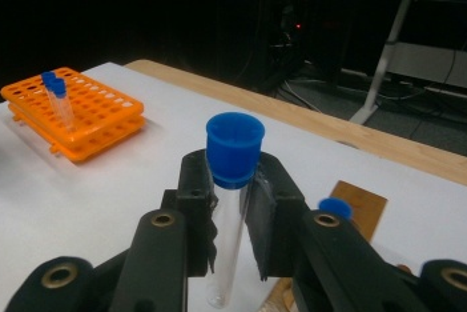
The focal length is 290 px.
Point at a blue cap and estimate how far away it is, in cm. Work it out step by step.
Location: (236, 130)
Opposite edges: (235, 112), (235, 188)
Span in the image = 188 - 112 = 76 px
Actual span ~ 1.9 cm
Depth = focal length * actual span / span in the image = 290 * 1.9 / 76 = 7.2 cm
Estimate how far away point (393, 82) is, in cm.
185.7
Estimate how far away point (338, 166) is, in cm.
36.4
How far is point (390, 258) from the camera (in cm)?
26.3
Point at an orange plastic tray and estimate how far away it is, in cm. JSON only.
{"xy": [107, 110], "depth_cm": 40.7}
